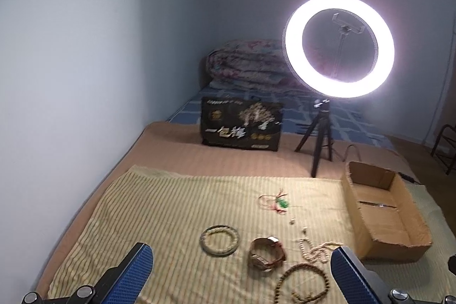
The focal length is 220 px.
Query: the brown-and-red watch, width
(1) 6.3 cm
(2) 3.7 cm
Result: 1
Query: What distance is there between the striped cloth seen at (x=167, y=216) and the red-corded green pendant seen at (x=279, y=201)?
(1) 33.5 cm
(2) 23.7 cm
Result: 2
